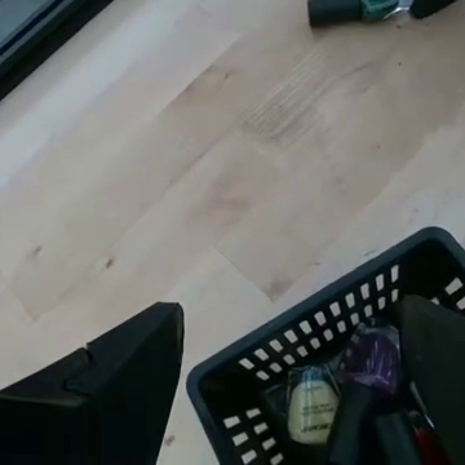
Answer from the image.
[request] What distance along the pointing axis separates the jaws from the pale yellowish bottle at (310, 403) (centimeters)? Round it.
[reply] About 5 cm
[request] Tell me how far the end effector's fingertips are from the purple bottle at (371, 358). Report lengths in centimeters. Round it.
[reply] About 8 cm
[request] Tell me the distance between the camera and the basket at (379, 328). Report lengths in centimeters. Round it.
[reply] About 18 cm
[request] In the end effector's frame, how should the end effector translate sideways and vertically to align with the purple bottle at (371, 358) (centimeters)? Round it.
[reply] Right by 4 cm / down by 5 cm
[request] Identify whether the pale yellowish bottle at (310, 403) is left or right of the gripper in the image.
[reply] Right
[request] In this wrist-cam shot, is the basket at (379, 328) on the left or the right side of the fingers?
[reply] Right
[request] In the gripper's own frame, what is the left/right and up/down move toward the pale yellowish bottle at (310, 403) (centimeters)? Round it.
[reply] Right by 1 cm / down by 7 cm
